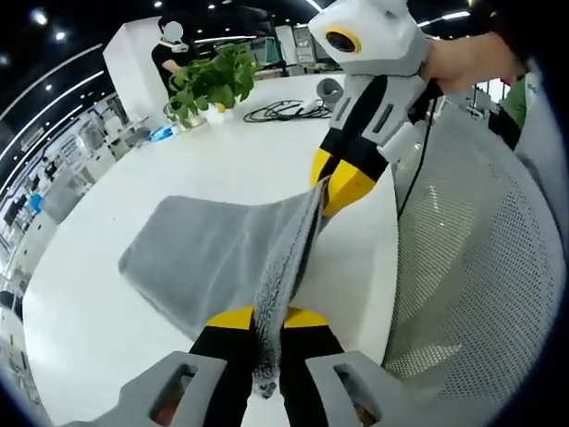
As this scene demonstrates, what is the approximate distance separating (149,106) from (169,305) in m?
3.214

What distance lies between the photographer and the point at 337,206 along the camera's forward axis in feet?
0.475

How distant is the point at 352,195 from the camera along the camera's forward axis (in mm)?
136

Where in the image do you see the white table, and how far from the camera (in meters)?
[124,179], 0.529 meters

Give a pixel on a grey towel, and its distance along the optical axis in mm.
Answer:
(207, 257), 242 mm

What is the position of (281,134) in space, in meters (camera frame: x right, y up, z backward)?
(-0.006, 0.208, -0.489)

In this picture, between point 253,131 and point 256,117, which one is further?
point 256,117

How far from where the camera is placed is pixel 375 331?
0.509ft

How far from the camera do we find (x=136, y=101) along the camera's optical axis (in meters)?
2.094

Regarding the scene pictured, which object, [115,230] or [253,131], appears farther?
[253,131]

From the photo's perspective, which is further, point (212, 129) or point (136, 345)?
point (212, 129)

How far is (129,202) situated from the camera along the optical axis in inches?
15.76

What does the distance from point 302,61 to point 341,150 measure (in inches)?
266.44

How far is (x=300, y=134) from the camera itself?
0.472 metres

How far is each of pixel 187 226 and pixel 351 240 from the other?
0.801ft

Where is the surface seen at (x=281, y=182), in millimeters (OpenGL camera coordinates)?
(-5, 54, -340)

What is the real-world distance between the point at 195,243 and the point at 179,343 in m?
0.143

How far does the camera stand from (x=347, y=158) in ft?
0.443

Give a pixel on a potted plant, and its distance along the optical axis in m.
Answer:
(207, 81), 0.511 m

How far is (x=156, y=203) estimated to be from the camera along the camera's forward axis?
0.367 m
